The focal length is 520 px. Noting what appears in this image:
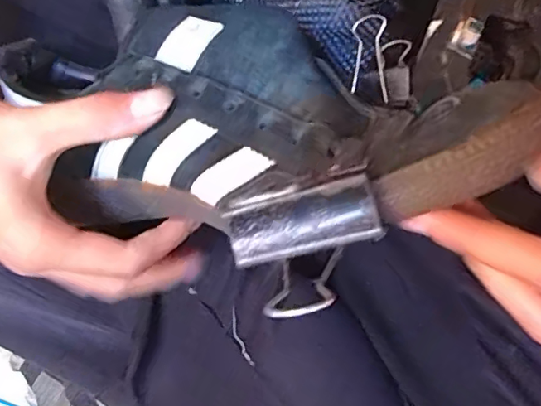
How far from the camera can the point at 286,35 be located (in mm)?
243

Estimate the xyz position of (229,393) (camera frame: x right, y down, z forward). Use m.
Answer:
(-0.021, 0.098, 0.268)

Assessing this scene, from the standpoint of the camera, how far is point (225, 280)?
0.979 ft

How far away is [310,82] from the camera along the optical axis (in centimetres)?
23.0

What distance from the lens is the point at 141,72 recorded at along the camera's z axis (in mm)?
236

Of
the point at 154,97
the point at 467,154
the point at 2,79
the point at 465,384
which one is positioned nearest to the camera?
the point at 467,154

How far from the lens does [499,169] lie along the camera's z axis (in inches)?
7.00

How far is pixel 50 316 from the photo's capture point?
341 mm

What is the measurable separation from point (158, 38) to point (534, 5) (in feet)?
0.528

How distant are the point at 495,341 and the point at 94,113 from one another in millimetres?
202

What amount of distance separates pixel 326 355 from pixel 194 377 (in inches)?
2.93

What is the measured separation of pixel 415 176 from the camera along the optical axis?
0.593 ft

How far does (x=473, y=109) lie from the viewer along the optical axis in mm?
182

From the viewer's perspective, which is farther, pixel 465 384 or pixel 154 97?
pixel 465 384

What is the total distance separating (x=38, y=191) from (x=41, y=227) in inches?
0.65

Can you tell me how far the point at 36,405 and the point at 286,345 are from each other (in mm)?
211

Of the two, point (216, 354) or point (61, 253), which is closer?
point (61, 253)

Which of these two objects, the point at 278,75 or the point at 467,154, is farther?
the point at 278,75

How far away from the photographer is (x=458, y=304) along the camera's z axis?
0.261m

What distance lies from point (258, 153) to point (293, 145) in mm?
15

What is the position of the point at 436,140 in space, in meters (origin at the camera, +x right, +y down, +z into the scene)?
(0.052, -0.020, 0.180)

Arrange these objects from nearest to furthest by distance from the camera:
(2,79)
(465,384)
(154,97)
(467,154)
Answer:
1. (467,154)
2. (154,97)
3. (465,384)
4. (2,79)

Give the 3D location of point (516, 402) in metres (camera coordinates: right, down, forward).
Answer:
(0.099, 0.082, 0.234)
